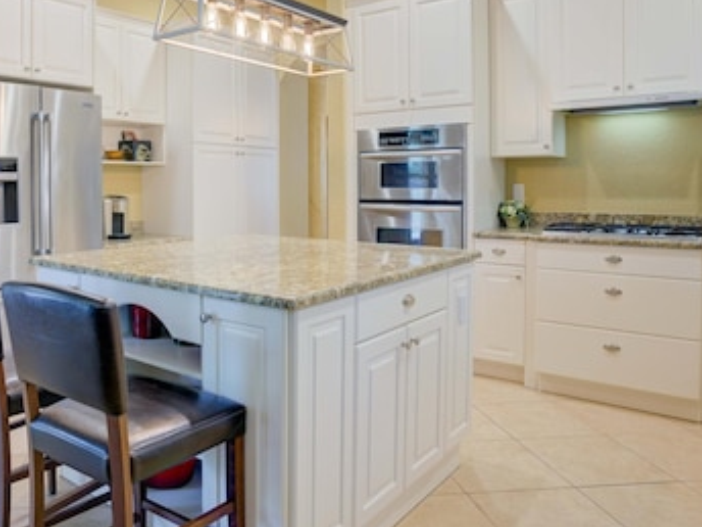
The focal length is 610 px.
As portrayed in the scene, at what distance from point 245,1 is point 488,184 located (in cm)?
230

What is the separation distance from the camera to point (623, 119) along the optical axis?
4025 millimetres

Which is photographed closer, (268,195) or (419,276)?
(419,276)

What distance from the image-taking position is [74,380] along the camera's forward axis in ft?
4.37

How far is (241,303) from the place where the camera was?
67.0 inches

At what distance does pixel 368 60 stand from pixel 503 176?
3.91 ft

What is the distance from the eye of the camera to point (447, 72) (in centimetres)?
389

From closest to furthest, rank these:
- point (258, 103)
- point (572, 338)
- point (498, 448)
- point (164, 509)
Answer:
point (164, 509) < point (498, 448) < point (572, 338) < point (258, 103)

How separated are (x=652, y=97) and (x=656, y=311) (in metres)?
1.15

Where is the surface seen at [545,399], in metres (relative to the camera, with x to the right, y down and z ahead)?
(1.03, 0.73, 3.79)

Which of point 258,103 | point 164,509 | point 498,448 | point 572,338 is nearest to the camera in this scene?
point 164,509

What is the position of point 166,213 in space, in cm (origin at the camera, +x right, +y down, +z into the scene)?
(-140, -38, 445)

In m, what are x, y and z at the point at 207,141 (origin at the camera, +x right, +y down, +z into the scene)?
(-1.07, -0.91, 4.39)

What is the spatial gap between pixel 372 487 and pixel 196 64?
3.30m

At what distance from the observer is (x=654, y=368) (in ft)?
11.7

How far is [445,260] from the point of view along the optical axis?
2405 mm

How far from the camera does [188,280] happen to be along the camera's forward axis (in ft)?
5.93

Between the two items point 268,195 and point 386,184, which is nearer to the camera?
point 386,184

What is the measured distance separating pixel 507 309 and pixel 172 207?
7.76ft

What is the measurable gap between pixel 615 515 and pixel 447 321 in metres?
0.88

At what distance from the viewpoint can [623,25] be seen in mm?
3644

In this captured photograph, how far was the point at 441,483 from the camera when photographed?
269 centimetres

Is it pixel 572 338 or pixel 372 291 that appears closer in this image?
pixel 372 291
